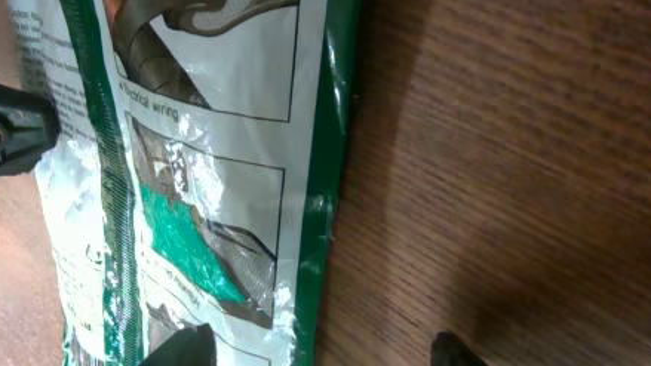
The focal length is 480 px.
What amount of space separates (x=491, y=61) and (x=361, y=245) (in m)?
0.048

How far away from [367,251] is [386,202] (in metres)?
0.013

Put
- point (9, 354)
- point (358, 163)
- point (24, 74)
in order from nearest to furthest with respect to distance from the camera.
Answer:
1. point (358, 163)
2. point (24, 74)
3. point (9, 354)

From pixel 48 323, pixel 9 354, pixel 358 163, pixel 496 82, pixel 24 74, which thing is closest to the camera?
pixel 496 82

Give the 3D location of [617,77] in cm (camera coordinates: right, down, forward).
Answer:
(4.2, -1.5, 7.1)

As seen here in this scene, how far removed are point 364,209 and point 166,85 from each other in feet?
0.163

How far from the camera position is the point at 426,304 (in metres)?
0.102

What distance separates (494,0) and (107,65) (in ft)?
0.291

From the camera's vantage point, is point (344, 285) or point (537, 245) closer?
point (537, 245)

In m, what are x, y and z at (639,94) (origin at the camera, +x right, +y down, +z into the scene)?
(0.045, -0.013, 0.070)

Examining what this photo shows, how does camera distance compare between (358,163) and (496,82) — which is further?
(358,163)

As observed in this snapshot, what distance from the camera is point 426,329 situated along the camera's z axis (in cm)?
10.4

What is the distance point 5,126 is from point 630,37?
16.4cm

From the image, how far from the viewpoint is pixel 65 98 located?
0.478 feet

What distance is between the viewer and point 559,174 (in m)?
0.079

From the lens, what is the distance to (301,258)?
0.334 ft

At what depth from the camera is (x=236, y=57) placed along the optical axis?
0.088 meters

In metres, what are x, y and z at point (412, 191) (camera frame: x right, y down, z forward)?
(0.017, 0.002, 0.096)

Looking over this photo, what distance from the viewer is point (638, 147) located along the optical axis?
0.072 metres

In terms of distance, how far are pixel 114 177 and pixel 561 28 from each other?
0.119 m

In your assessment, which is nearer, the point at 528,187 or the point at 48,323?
the point at 528,187

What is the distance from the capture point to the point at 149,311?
0.144m

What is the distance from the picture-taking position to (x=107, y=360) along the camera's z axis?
180 mm
